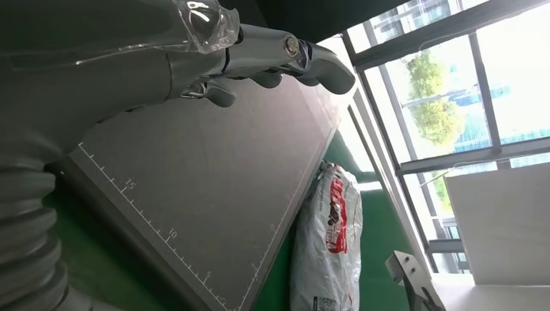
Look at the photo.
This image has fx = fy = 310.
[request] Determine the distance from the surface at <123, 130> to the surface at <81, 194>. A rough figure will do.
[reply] 5 centimetres
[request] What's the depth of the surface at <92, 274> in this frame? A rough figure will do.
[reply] 19 centimetres
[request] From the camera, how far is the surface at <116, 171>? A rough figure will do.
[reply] 20 centimetres
